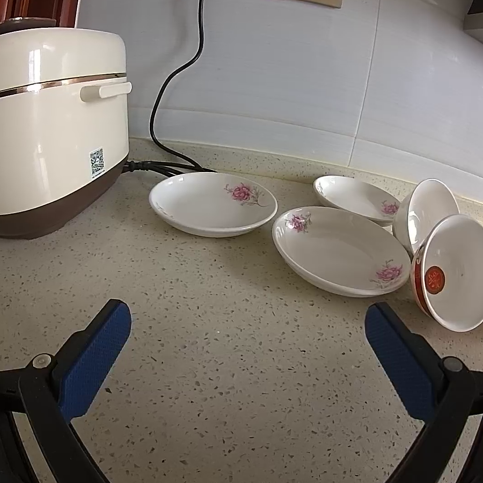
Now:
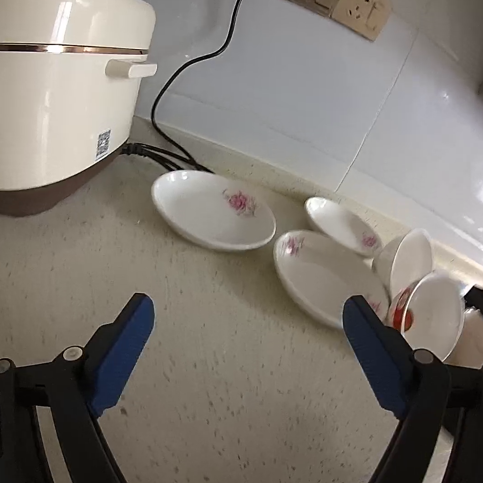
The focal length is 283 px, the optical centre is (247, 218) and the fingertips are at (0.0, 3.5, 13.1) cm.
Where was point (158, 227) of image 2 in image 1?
[159, 228]
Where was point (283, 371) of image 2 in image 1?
[285, 347]
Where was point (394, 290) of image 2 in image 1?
[414, 248]
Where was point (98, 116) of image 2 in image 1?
[85, 137]
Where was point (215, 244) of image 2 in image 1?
[211, 231]
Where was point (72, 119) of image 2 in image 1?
[59, 143]
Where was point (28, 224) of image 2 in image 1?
[40, 243]
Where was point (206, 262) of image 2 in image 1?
[206, 250]
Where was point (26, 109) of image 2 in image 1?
[18, 143]
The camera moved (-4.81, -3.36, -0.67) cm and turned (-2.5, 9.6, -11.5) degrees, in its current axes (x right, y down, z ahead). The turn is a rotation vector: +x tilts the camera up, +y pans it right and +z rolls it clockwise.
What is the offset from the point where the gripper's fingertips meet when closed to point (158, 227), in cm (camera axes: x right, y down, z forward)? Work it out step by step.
Match in image 1: (159, 228)
Lens distortion: small
Without the rotation = (159, 228) rotated by (2.5, -9.6, 11.5) degrees = (105, 192)
Disparity in x = 105 - 158 = -53 px
Pixels from centre = 105 - 247 = -142 px
Depth = (focal length * move right - pixels from centre * move ahead) / disparity = (283 * (-4.81) - (-142) * (-0.67)) / (-53) = (-1361.23 - 95.14) / (-53) = -1456.37 / (-53) = 27.5 cm
Right of the camera ≈ -9.0 cm
Down from the camera ≈ 0.9 cm
From the fingertips = (right, down, depth) - fingertips = (-9.0, 0.9, 27.5) - (0.0, 3.5, 13.1) = (-9.0, -2.6, 14.4) cm
Would the fingertips close on that exact spot? no
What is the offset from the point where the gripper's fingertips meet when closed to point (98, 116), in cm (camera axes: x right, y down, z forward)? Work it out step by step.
Match in image 1: (85, 137)
Lens distortion: too large to triangulate
Depth by eye ≈ 20.0 cm
Right of the camera ≈ -12.4 cm
Down from the camera ≈ -8.5 cm
From the fingertips = (right, down, depth) - fingertips = (-12.4, -8.5, 20.0) - (0.0, 3.5, 13.1) = (-12.4, -12.0, 6.9) cm
Would the fingertips close on that exact spot? no
